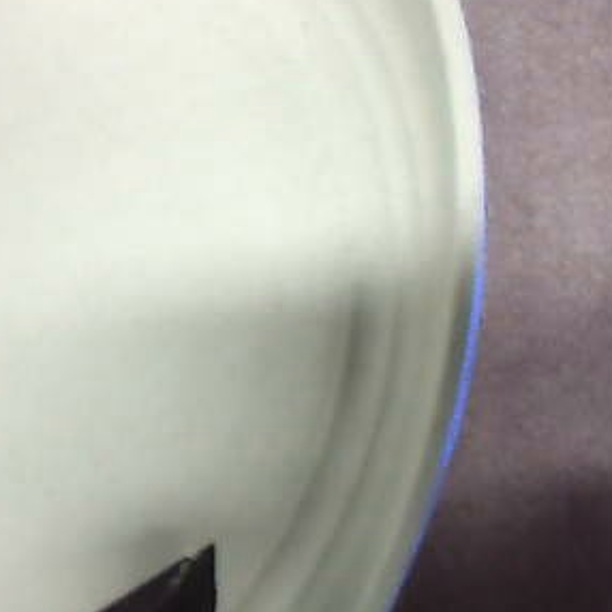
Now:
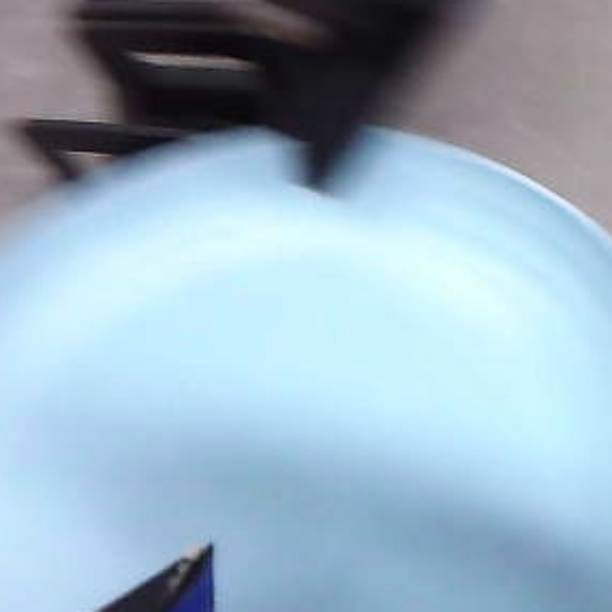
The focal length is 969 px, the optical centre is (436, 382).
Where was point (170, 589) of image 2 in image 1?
on the gripper
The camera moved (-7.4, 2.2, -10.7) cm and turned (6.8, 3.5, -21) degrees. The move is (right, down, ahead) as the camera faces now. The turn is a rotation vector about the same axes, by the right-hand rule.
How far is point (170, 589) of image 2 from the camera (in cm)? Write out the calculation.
Same point in image 1: it moves with the camera, so can't triangulate
Estimated depth ≈ 11.4 cm
